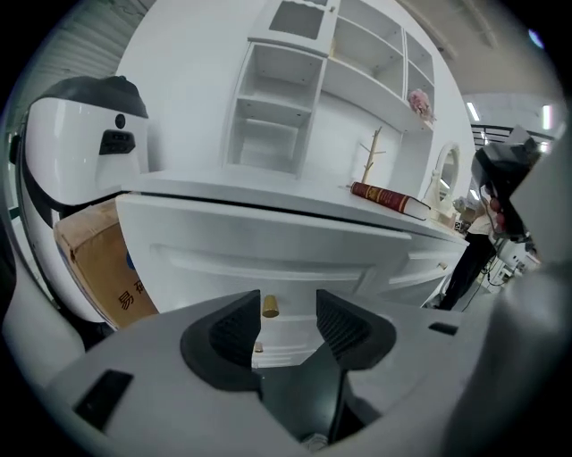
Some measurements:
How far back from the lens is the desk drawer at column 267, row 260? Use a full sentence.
Seen from the camera, the desk drawer at column 267, row 260 lies at a depth of 13.8 centimetres.

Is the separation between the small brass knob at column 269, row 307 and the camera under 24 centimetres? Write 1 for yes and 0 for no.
1

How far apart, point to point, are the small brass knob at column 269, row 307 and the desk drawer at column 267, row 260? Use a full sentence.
The 3D distance between the small brass knob at column 269, row 307 and the desk drawer at column 267, row 260 comes to 5.7 centimetres.

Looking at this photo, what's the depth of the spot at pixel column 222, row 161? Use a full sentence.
The range from the camera to the spot at pixel column 222, row 161 is 39.5 centimetres.

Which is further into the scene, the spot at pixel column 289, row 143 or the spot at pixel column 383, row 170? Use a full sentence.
Depth comparison of the spot at pixel column 289, row 143 and the spot at pixel column 383, row 170: the farther is the spot at pixel column 383, row 170.

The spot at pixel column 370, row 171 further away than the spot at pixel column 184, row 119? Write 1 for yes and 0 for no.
1

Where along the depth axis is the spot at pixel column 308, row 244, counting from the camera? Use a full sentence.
In camera coordinates, the spot at pixel column 308, row 244 has a depth of 13.2 centimetres.

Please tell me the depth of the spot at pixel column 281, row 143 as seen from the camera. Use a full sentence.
The spot at pixel column 281, row 143 is at a depth of 60.8 centimetres.

